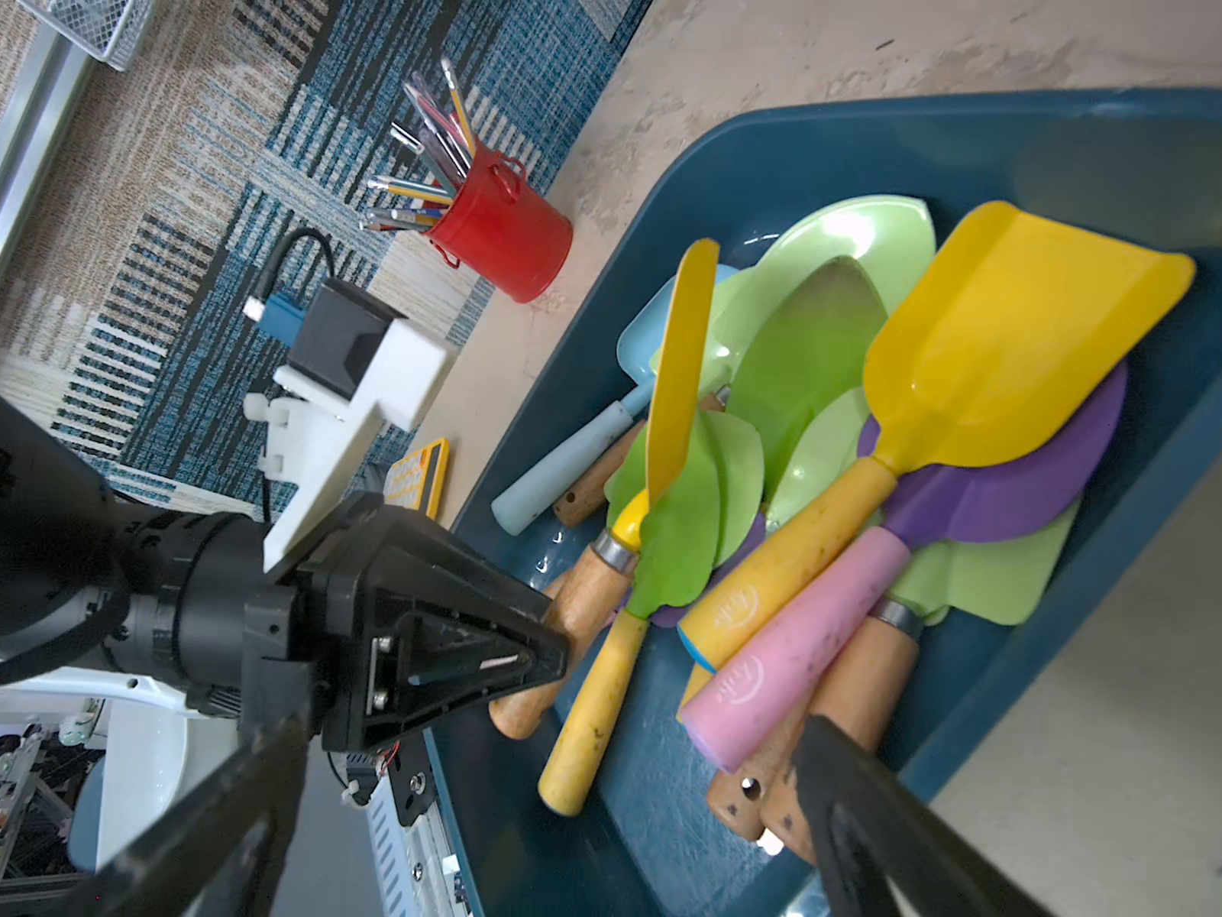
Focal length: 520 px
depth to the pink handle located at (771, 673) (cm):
18.6
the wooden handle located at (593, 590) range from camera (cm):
20.3
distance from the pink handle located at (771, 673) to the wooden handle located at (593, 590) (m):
0.070
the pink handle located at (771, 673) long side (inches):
4.1
